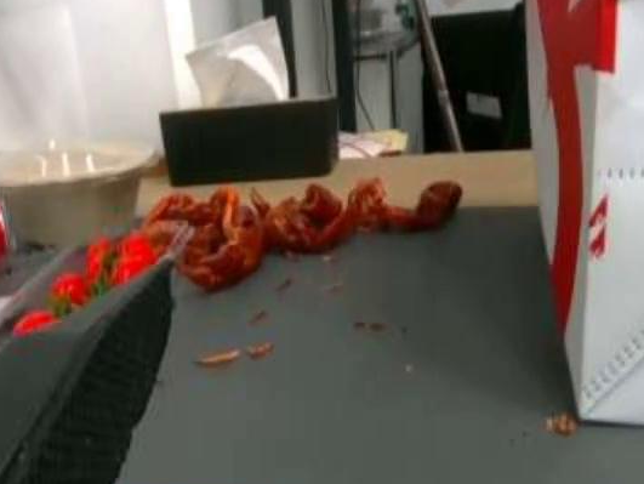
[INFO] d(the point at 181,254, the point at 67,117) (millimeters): 571
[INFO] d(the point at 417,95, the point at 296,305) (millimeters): 2488
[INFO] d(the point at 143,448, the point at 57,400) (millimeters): 255
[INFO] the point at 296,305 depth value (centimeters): 45.6
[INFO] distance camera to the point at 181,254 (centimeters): 49.7
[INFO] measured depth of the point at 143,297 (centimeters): 10.9
